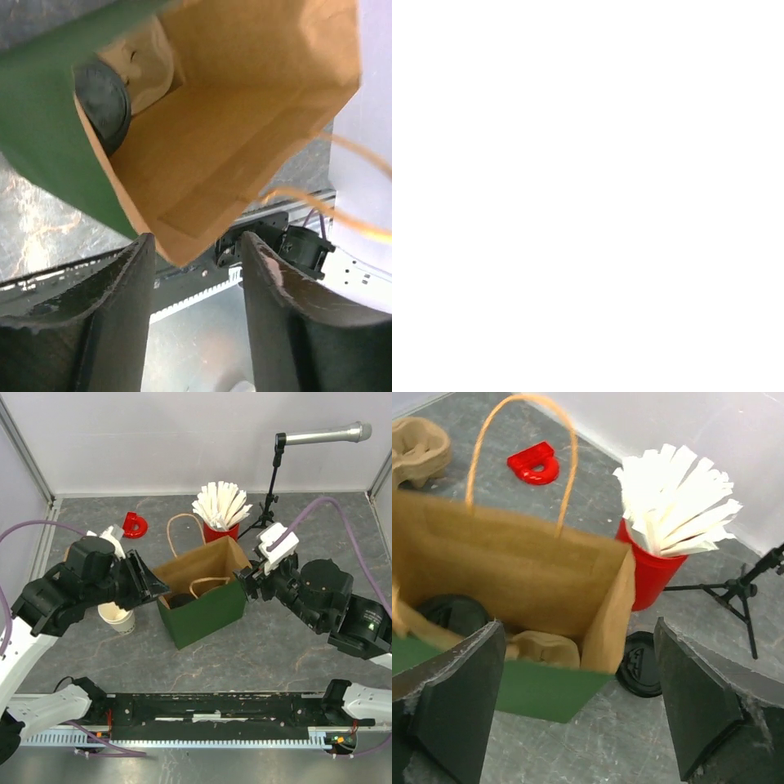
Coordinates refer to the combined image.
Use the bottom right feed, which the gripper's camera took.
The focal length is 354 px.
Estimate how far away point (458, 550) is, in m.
0.340
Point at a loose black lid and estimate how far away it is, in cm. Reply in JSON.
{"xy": [639, 666], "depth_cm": 50.9}
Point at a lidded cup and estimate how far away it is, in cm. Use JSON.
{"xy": [453, 612], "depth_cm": 38.7}
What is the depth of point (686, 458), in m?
0.446
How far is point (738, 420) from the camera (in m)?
0.590
